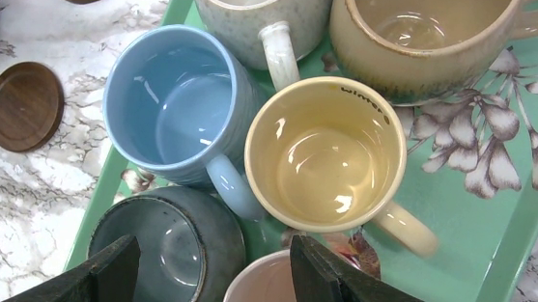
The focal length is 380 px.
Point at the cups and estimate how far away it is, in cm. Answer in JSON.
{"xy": [322, 155], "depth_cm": 28.1}
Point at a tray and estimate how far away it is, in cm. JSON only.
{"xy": [491, 242], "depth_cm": 25.5}
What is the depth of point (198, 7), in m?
0.245
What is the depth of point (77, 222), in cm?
34.8
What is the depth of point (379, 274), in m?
0.271
